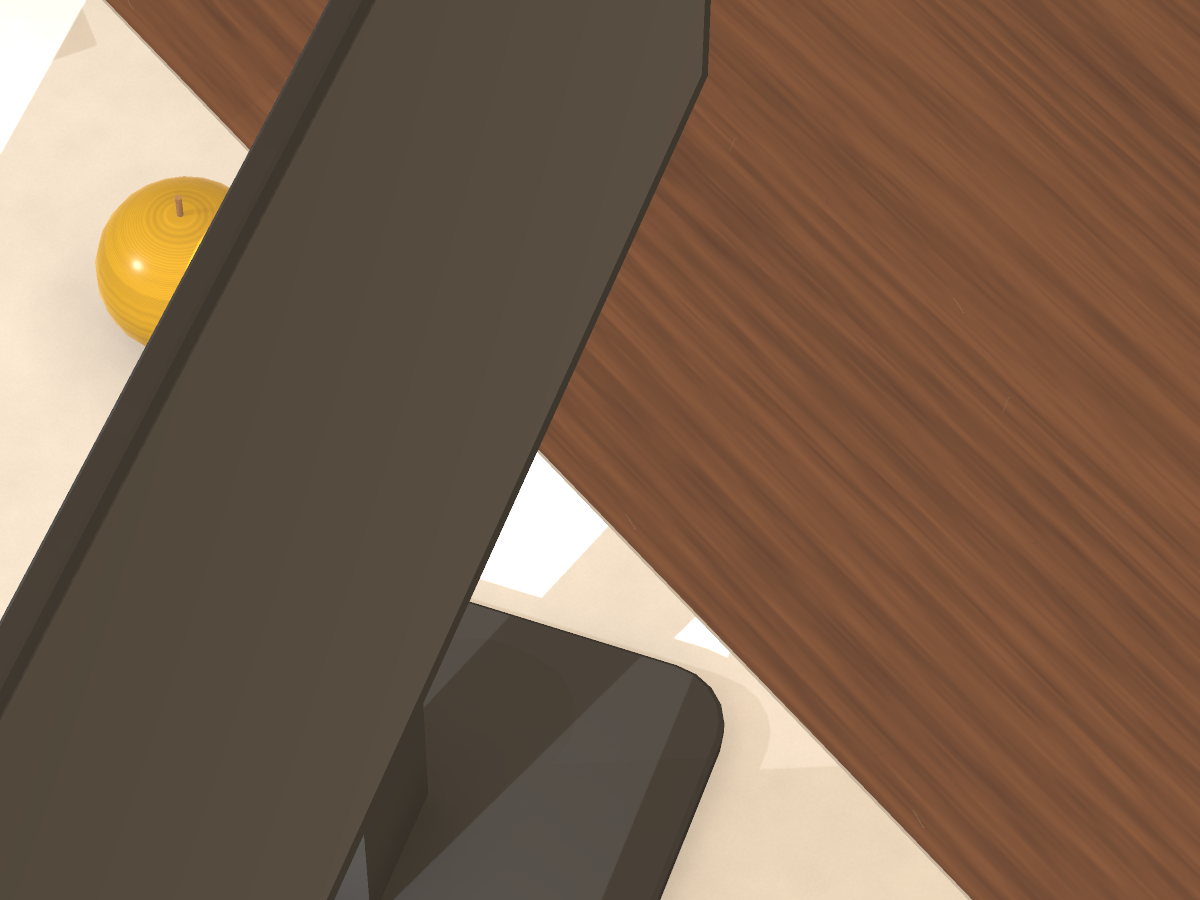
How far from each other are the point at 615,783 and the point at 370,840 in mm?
110

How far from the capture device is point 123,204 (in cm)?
156.7

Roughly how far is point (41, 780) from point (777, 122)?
1599 millimetres

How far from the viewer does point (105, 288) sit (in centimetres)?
156.2

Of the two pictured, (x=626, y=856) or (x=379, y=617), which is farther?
(x=626, y=856)

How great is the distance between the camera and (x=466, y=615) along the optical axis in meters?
1.513

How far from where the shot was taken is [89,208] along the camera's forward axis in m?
1.634

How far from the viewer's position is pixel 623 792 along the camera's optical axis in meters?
1.470

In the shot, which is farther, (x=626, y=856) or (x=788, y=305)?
(x=788, y=305)

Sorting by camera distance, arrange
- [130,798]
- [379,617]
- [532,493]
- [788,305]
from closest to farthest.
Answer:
[130,798] < [379,617] < [532,493] < [788,305]

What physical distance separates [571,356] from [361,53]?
0.372 meters

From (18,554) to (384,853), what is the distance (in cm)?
20.6

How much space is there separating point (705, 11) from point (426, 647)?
28.1cm

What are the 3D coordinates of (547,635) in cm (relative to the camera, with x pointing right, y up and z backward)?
(-1.9, -6.8, -150.8)

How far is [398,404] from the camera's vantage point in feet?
4.018

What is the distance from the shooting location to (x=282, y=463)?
1120 millimetres

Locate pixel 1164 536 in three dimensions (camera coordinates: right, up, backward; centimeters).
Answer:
(32.4, -5.0, -237.3)

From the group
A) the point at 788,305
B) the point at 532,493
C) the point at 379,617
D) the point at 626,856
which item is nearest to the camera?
the point at 379,617

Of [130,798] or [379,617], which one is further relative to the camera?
[379,617]

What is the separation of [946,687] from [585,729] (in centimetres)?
85.2

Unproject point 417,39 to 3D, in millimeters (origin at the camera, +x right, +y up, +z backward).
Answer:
(-50, 112, -1129)

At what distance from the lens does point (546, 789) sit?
1470 mm

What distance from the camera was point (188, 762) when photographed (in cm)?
111.6
